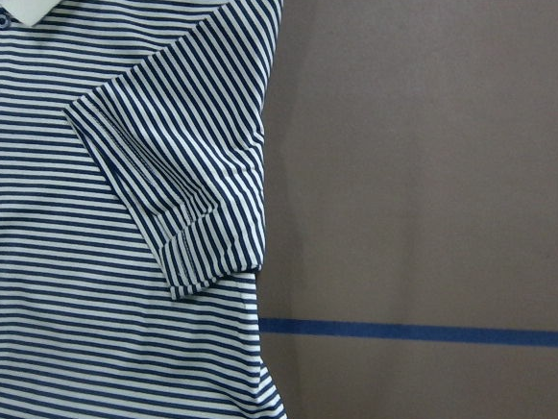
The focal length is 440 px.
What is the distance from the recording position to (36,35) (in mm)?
324

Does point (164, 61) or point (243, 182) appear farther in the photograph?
point (164, 61)

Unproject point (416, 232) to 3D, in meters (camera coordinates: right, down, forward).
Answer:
(0.090, 0.015, 0.291)

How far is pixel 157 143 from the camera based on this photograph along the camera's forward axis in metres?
0.29

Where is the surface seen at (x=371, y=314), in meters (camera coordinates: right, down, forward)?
(0.060, 0.068, 0.289)

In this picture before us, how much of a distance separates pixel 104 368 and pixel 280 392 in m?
0.12

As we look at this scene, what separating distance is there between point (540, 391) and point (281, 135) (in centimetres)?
23.1

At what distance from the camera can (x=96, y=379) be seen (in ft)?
0.95

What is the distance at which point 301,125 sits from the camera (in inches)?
12.04

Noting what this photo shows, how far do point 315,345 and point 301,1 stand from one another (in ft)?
0.78

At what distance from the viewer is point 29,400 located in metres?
0.29

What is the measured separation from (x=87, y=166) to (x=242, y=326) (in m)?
0.15

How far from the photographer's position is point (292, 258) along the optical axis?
0.30 m

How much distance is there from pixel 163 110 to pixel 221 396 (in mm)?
195

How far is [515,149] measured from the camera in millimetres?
291

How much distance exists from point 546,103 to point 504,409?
0.20 m

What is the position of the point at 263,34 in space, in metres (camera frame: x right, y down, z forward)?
(-0.010, -0.116, 0.297)

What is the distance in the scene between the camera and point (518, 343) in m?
0.28

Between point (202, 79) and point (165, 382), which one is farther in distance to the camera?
point (202, 79)

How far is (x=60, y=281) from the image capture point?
0.30 metres
